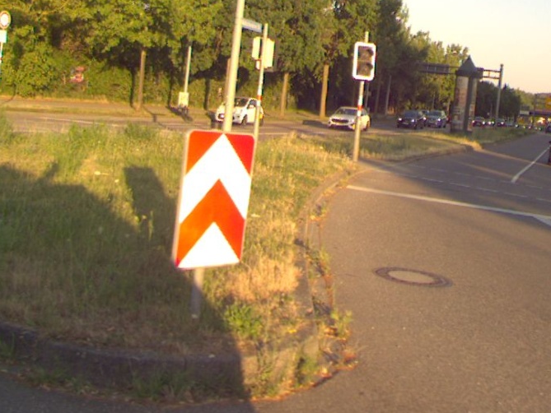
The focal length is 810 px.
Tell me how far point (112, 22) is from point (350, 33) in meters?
28.3

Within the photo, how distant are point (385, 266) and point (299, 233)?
1060mm

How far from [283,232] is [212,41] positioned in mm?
39534

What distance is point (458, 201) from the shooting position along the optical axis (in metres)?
16.2

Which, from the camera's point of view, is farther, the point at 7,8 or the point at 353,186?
the point at 7,8

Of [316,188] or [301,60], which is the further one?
[301,60]

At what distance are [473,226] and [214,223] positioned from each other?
8354 millimetres

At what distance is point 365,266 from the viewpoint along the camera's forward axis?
8.14 metres

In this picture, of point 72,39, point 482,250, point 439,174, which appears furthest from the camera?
point 72,39

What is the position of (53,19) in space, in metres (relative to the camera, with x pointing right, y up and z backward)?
(-10.94, 8.95, -40.51)

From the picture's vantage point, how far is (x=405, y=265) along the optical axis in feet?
27.9

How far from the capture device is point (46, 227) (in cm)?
707

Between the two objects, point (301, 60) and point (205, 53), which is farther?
point (301, 60)

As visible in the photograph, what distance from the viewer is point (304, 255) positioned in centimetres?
750

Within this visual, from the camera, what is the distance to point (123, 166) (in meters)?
12.5

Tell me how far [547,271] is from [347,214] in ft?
11.7

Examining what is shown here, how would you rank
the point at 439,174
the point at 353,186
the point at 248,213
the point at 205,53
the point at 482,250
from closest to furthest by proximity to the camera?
1. the point at 248,213
2. the point at 482,250
3. the point at 353,186
4. the point at 439,174
5. the point at 205,53

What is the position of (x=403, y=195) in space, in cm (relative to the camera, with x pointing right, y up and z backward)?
(252, 21, -1583)

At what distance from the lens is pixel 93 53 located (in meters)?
44.8

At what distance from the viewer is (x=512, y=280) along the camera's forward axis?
8281 mm

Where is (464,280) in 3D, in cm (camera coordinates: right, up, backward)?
(190, -70, -807)

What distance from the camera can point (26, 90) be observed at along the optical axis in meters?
38.3

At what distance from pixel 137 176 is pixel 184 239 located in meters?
4.17
